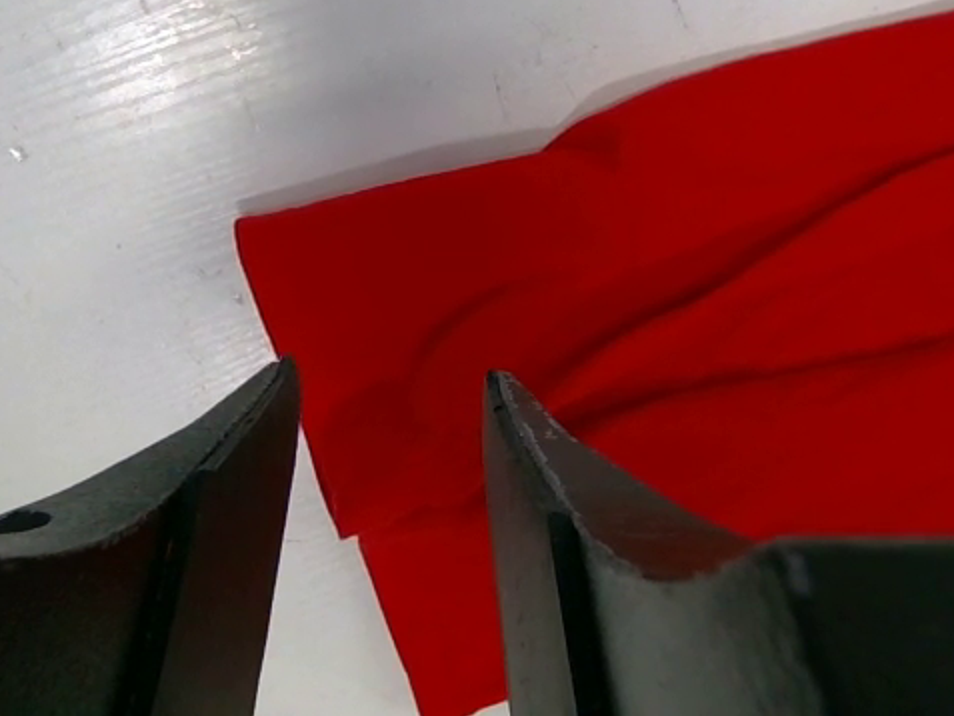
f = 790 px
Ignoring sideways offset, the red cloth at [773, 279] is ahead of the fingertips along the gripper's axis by 104 millimeters.
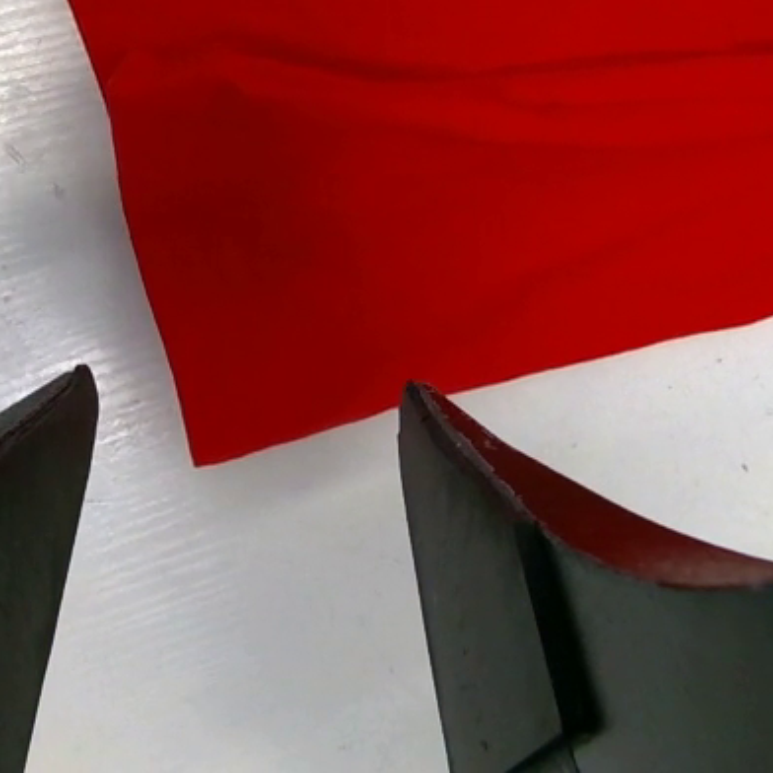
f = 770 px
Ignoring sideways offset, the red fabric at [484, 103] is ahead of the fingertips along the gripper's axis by 120 millimeters.
